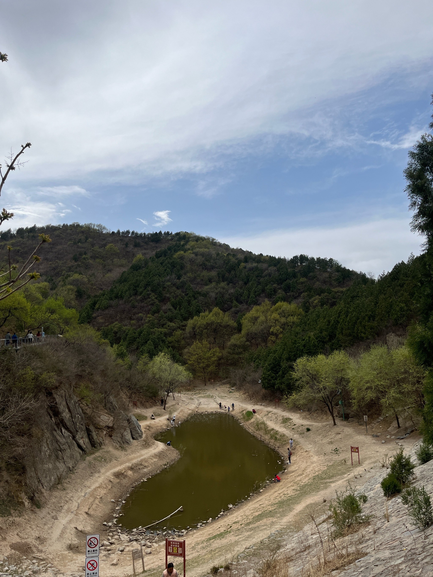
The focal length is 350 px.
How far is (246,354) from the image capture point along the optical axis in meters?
75.5

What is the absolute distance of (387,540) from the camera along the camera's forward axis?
859 cm

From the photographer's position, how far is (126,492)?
2606 cm

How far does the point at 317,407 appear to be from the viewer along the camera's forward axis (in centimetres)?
4347

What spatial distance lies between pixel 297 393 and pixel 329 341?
46.3 feet

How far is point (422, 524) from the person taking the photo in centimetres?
793

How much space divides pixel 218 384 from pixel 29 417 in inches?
2381

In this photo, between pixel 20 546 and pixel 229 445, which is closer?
pixel 20 546

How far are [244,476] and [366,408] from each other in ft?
51.8

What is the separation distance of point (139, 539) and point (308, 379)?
23.9 meters

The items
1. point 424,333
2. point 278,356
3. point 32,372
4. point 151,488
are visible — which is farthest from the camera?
point 278,356

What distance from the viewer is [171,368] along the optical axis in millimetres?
56750

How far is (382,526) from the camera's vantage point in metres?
9.93

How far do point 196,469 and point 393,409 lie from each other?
58.8 ft

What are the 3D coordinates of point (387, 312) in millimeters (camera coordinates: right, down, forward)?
(22367, 3171, 45531)

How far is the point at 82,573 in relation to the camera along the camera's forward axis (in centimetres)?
1545

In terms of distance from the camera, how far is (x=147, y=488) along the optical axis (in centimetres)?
2703

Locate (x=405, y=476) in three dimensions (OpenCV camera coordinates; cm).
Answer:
(746, 742, 1370)

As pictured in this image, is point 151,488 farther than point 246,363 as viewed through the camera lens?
No

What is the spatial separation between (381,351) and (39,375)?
2849 cm

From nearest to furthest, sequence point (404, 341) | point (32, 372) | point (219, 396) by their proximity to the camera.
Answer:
point (32, 372), point (404, 341), point (219, 396)

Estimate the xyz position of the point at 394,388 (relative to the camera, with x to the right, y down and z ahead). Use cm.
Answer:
(1428, 802, 2789)

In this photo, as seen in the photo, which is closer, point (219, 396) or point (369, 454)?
point (369, 454)
